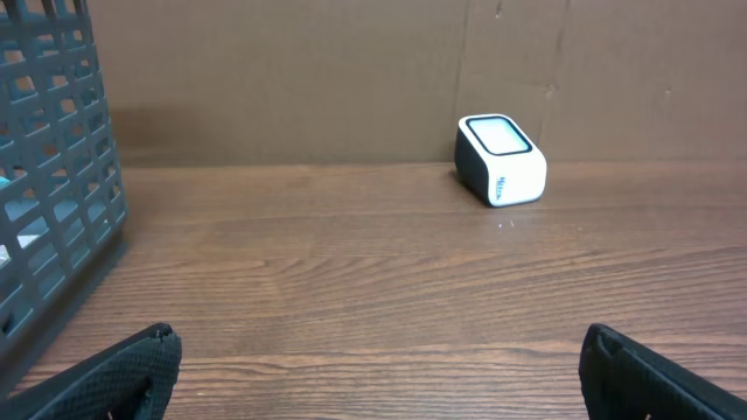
> Work out how far left or right the scanner at 501,158 is from the claw.
16 centimeters to the right
> After a 90 centimeters push forward along its pointing axis, is the end effector still shy of the scanner at 501,158? Write 1 for yes and 0 for no.
0
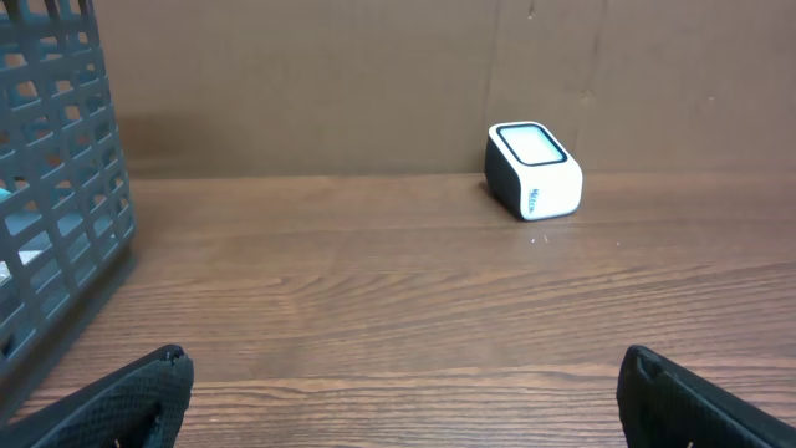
> Work out how far left or right the basket at 62,187 is from the claw.
25 centimeters to the left
> After a 10 centimeters push forward along its pointing axis, is the end effector still shy of the basket at 62,187? Write 1 for yes and 0 for no.
1
